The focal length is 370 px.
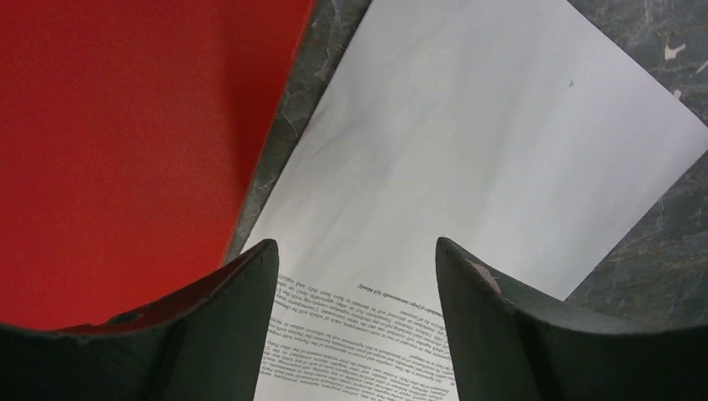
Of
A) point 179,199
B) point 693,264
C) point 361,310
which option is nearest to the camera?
point 179,199

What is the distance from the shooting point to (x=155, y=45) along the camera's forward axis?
0.131 m

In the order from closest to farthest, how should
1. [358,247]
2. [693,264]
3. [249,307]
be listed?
[249,307]
[358,247]
[693,264]

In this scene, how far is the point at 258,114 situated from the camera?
0.474ft

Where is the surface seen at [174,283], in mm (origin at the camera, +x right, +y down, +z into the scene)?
(-86, 40, 174)

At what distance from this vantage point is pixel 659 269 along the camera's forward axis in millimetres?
243

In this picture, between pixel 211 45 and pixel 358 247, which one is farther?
pixel 358 247

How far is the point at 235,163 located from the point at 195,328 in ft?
0.295

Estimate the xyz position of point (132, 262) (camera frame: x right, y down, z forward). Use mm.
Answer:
(-101, 28, 167)

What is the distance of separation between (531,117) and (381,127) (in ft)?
0.255

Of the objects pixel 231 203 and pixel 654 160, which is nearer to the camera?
pixel 231 203

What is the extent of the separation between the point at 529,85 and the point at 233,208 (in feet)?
0.498

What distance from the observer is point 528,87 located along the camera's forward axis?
175 millimetres

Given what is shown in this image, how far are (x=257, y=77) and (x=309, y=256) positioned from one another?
100mm

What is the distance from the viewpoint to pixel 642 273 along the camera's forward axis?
24.2 cm

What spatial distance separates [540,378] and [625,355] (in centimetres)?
2.1

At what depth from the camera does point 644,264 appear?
0.784ft

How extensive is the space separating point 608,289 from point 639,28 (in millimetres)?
166

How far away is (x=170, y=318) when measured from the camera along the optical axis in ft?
0.237

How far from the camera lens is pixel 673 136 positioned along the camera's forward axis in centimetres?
19.8

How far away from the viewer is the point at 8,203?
15.2 centimetres

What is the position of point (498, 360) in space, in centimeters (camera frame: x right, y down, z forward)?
(3.3, 3.6, 8.1)
